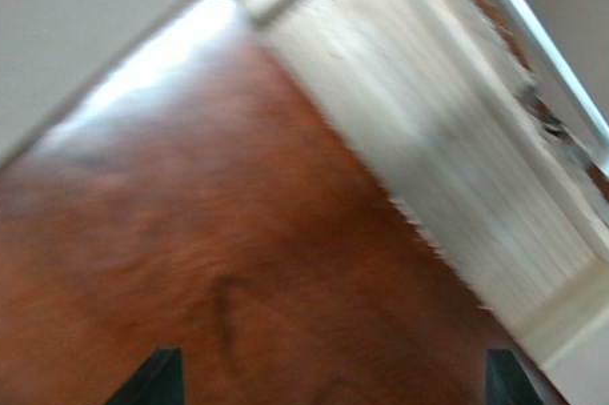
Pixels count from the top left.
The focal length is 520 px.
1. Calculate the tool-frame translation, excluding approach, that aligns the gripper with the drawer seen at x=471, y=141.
Go 3.3 inches right and 2.6 inches up.
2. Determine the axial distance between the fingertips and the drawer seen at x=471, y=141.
Close to 8.5 inches.
